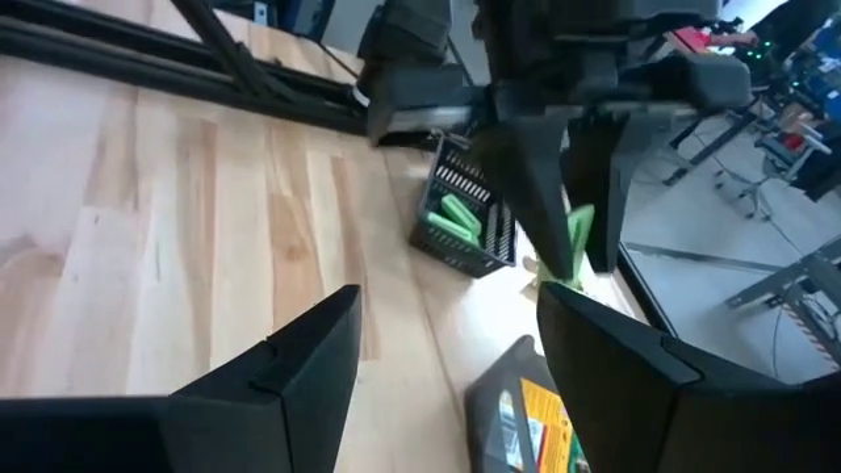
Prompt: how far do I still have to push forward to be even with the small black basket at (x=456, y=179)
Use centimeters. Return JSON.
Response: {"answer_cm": 42.6}

